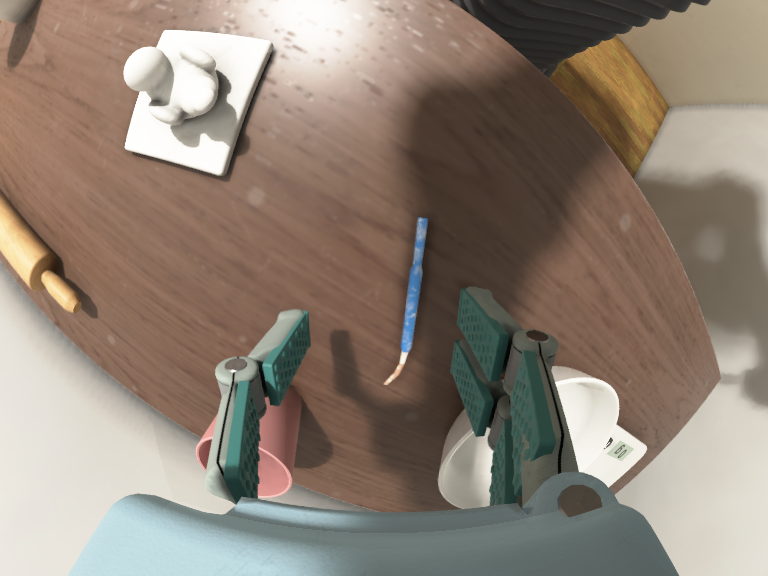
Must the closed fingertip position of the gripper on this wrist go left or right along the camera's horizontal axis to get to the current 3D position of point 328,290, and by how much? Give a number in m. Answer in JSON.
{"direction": "left", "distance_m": 0.035}

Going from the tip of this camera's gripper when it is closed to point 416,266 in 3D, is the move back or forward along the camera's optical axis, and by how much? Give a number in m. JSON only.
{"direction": "forward", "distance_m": 0.063}

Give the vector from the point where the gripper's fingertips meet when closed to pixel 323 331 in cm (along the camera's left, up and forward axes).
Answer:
(4.1, -0.5, 8.3)

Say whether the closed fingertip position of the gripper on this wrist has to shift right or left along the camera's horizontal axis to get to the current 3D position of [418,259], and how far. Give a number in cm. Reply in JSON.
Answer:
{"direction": "right", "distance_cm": 2.2}

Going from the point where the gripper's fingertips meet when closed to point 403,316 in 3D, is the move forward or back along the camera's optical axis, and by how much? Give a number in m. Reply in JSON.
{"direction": "forward", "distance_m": 0.082}

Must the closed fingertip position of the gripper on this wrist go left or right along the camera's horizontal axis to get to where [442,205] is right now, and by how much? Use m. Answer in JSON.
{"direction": "right", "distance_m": 0.037}

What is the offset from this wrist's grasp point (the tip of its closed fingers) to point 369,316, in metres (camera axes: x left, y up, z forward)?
(0.009, 0.005, 0.081)

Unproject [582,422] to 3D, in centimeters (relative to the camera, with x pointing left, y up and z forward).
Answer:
(-18.4, -12.5, 23.0)

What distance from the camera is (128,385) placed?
0.744 ft

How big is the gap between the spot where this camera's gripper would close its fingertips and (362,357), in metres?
0.10

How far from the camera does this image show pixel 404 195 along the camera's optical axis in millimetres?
182

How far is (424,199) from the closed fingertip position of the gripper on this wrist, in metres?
0.10

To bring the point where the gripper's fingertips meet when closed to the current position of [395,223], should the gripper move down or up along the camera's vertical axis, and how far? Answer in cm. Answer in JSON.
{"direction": "up", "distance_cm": 6.4}

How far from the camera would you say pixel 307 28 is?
5.54 inches

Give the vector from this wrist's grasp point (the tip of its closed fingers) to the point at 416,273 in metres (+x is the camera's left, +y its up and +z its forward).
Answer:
(-0.021, 0.033, 0.064)

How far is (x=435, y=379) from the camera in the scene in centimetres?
23.0

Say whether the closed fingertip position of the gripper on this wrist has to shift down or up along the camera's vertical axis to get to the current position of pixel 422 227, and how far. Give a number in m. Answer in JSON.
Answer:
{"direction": "up", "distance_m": 0.061}

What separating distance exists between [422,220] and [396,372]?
0.11 metres
